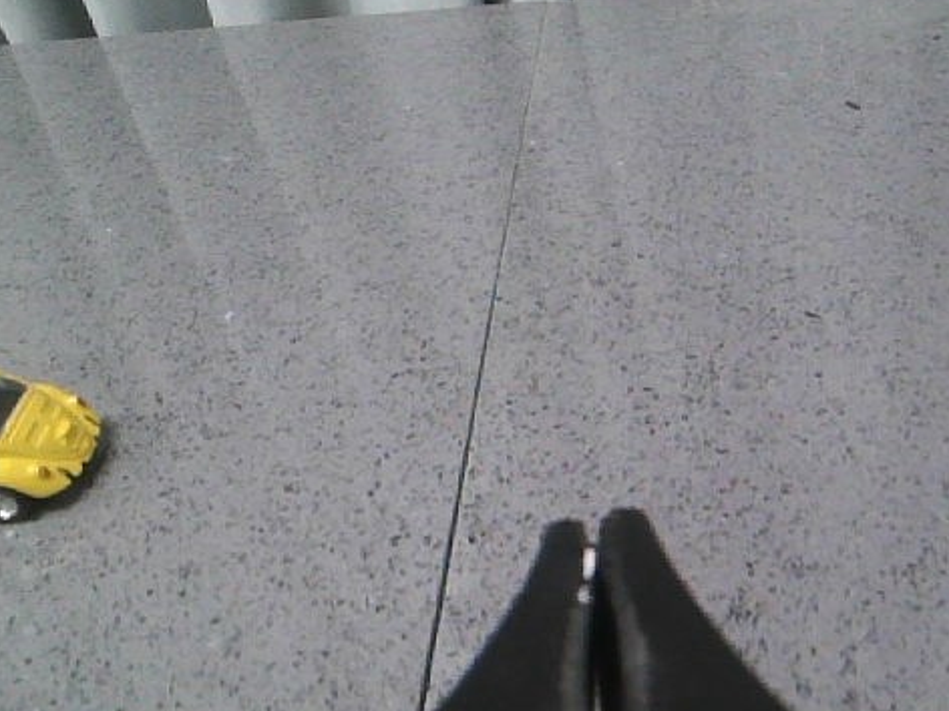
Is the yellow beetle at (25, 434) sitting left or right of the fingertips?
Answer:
left
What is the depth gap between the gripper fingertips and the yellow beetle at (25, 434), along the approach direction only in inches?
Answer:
7.4
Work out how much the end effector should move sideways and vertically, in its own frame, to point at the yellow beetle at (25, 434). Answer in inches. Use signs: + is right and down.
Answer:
-7.3, 3.0
